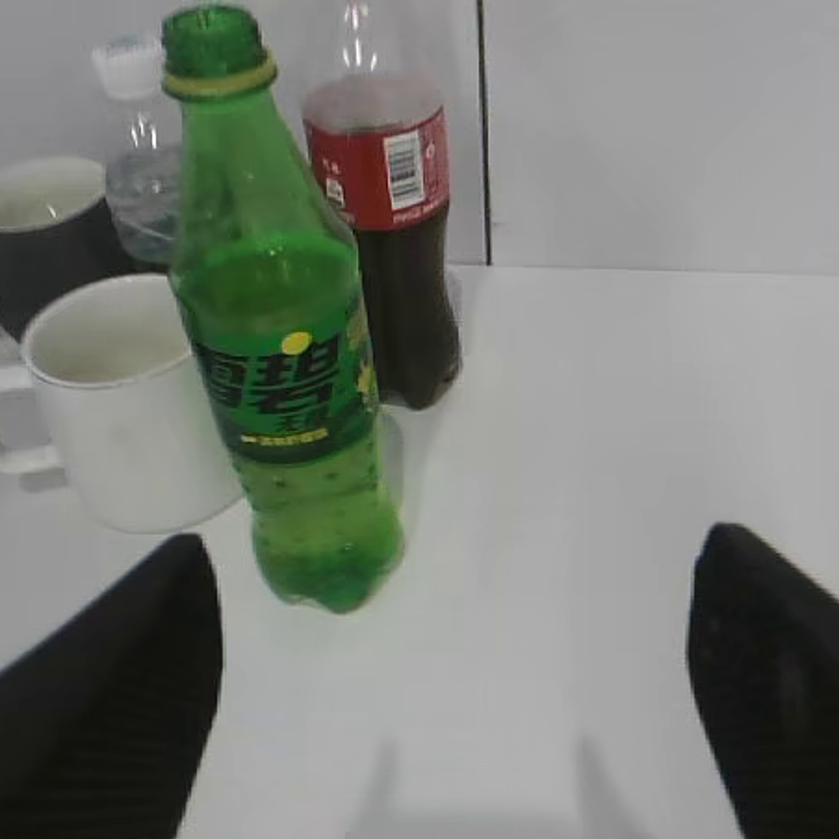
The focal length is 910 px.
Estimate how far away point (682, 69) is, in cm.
46.9
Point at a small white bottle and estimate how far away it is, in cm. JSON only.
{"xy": [143, 156], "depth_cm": 40.8}
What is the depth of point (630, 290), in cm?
52.8
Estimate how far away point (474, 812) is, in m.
0.307
